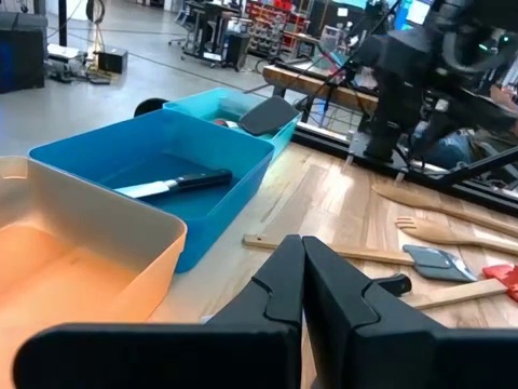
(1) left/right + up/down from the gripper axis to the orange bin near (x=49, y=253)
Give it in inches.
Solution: The gripper should go 8.1 inches to the left and 3.8 inches down.
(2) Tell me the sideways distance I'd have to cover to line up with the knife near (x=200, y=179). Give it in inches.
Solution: From here, 4.1 inches to the left.
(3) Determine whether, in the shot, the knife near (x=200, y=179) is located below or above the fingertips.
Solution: In the shot, the knife near (x=200, y=179) is above the fingertips.
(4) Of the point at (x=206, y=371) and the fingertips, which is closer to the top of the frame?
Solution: The fingertips are nearer the top of the frame than the point at (x=206, y=371).
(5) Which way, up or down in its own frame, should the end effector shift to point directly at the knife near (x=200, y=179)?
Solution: For pointing at the knife near (x=200, y=179), the required vertical shift in the end effector's frame is down.
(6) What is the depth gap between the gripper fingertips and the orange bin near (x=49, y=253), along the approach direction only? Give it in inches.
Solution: 6.9 inches from the fingertips.
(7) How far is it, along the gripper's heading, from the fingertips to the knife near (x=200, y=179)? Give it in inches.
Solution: Close to 14.0 inches.
